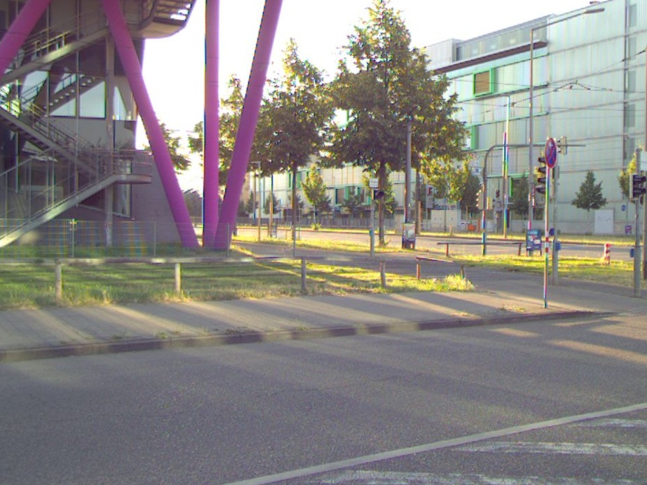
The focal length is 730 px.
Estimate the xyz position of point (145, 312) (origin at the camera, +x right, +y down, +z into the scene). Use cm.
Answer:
(-272, 103, 1128)

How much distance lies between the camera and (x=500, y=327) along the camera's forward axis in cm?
1132

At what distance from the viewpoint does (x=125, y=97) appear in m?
36.0

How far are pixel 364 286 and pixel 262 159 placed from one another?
1407 inches

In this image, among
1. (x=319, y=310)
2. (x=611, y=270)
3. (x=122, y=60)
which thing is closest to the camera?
(x=319, y=310)

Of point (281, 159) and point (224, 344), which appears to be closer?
point (224, 344)

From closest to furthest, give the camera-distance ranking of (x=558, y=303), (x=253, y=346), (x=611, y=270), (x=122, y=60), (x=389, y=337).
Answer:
(x=253, y=346), (x=389, y=337), (x=558, y=303), (x=611, y=270), (x=122, y=60)

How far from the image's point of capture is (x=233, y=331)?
1016cm

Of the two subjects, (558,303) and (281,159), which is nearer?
(558,303)

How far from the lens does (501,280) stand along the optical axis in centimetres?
1909

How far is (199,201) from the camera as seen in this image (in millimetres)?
33004

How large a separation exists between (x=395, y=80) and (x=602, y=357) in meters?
33.6

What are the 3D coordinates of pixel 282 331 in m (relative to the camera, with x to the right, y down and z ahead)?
(-0.59, 1.22, 10.56)

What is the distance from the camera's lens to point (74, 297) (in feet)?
41.2

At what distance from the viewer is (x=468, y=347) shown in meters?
9.35

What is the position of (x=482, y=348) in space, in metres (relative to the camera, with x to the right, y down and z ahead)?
(2.03, 1.29, 9.26)

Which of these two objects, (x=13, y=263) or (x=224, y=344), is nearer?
(x=224, y=344)

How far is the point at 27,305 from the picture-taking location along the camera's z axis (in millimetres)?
11767

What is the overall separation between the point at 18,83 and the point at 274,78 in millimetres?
16861

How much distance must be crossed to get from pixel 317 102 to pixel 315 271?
2870 cm

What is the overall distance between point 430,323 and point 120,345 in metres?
4.92

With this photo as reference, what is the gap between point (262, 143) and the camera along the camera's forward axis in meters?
58.1

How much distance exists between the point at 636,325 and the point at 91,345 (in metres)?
8.17
